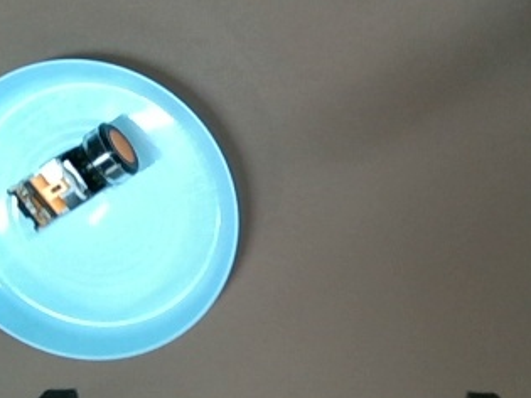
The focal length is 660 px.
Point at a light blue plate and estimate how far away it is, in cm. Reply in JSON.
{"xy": [112, 282], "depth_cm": 41.1}
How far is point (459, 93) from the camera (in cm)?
38.8
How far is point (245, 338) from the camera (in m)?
0.425
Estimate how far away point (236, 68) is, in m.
0.386
